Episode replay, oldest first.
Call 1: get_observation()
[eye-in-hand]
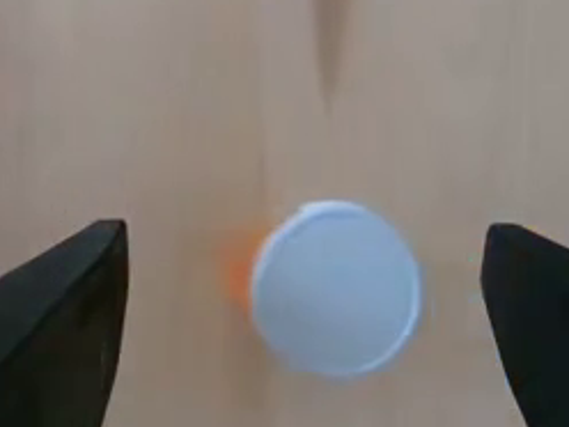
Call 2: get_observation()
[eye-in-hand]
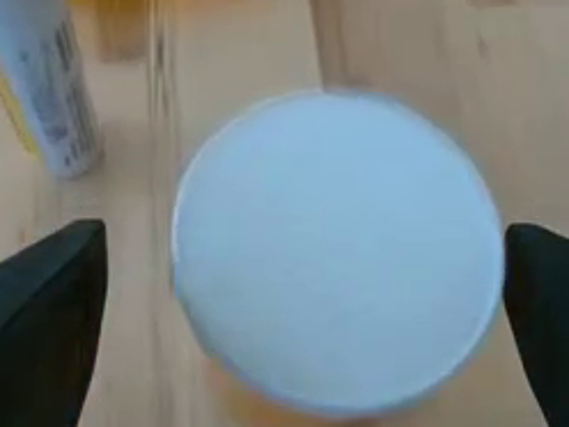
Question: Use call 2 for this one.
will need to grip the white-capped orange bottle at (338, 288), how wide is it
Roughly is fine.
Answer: 4 centimeters

